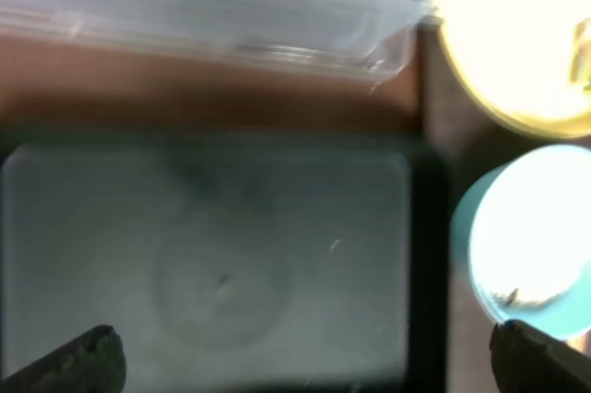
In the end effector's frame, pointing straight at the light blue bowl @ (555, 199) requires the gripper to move down.
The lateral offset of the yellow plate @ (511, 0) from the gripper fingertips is 14.7 cm to the right.
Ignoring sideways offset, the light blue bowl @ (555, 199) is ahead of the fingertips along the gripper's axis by 20.0 cm.
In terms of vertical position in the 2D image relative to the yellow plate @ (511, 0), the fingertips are further down.
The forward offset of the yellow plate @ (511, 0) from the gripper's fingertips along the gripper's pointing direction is 25.7 cm.
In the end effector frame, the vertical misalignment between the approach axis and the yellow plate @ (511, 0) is 6.5 cm up.
